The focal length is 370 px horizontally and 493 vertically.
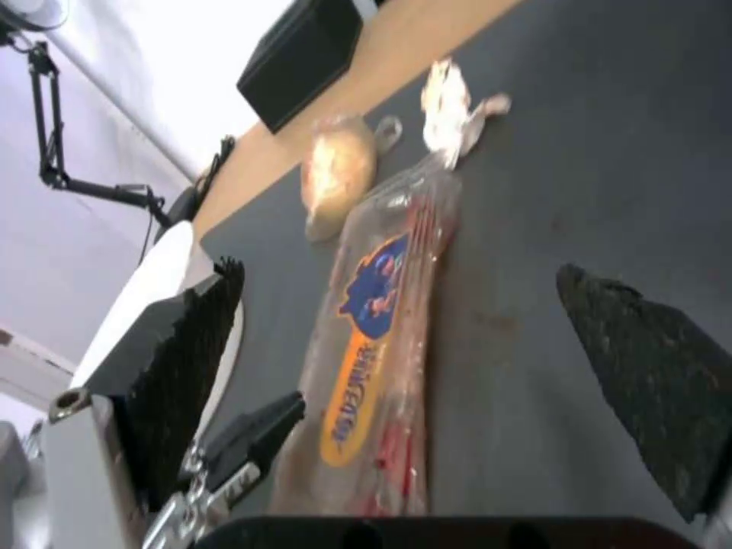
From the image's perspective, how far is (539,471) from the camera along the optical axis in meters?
0.18

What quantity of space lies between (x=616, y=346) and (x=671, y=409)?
0.02m

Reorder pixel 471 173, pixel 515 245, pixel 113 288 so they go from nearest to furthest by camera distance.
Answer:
pixel 515 245, pixel 471 173, pixel 113 288

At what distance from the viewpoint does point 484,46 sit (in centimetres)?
36.7

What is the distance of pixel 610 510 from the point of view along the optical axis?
153 millimetres

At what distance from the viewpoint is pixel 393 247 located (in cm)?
27.0

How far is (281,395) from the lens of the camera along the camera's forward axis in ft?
1.08

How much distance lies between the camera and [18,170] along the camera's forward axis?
96.0cm

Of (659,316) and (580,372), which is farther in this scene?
(580,372)

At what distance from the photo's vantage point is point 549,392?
189mm

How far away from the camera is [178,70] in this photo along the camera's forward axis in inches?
33.59

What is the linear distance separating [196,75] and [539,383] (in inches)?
35.26

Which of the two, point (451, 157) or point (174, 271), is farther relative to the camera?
point (174, 271)

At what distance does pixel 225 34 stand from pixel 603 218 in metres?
0.78

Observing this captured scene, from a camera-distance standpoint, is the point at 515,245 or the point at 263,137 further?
the point at 263,137

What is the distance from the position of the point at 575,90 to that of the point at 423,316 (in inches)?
6.68

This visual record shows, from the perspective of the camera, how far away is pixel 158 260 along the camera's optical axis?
47.6cm

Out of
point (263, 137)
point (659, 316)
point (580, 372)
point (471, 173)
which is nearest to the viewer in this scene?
point (659, 316)

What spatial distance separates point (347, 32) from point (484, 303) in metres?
0.52

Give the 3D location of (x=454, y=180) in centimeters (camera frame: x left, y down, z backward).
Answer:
(-7.0, -5.5, -29.2)

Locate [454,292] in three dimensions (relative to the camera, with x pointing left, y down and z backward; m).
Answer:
(-0.061, 0.009, -0.257)

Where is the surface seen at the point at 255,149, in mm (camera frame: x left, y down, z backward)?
(224, -194, -767)

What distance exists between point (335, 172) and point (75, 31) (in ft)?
2.92
